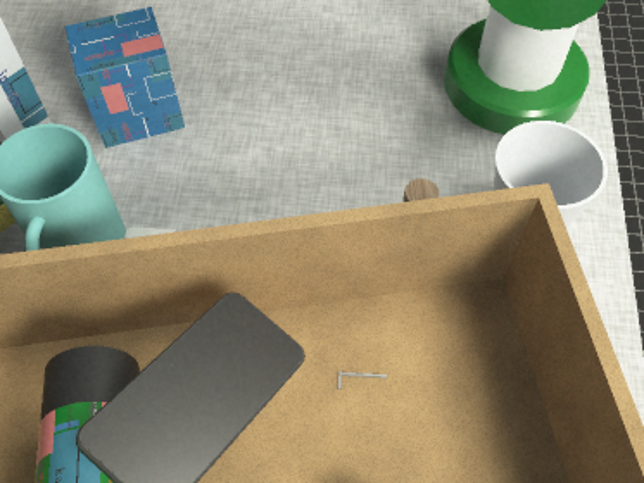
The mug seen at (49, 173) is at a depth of 0.596m.
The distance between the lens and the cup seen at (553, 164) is 0.619m.
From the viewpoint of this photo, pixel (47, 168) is 0.591m away.
